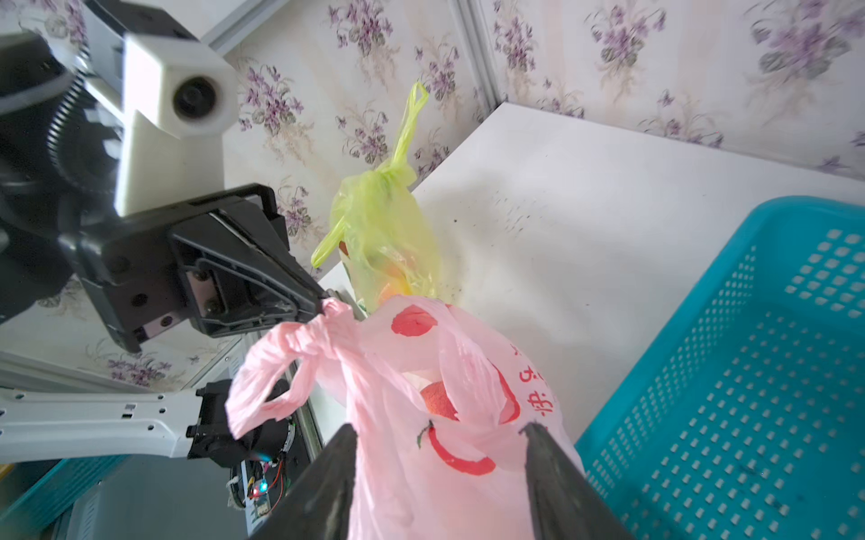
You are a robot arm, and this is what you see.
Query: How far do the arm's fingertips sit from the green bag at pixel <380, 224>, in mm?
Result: 357
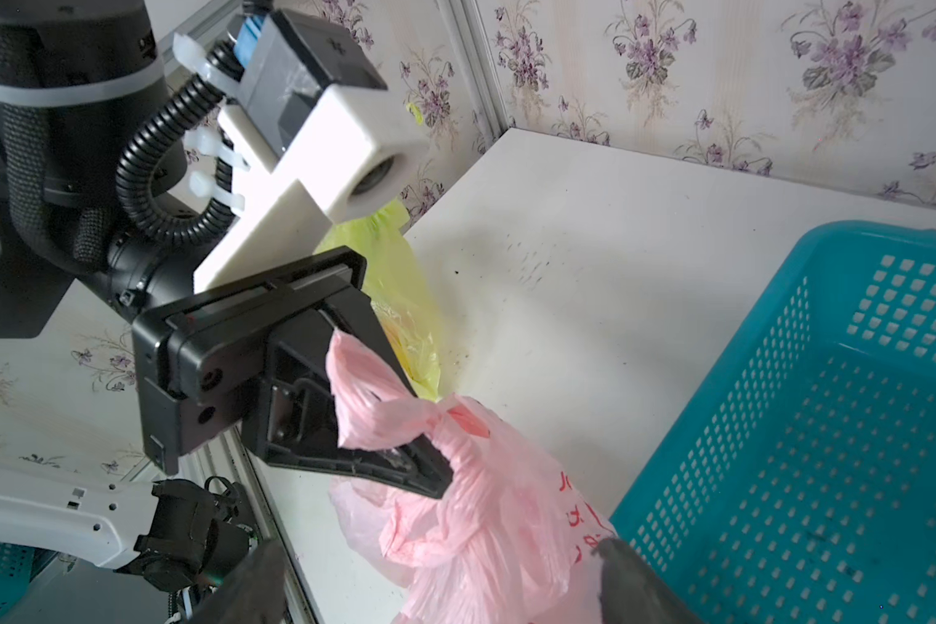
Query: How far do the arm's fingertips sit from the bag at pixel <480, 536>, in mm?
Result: 60
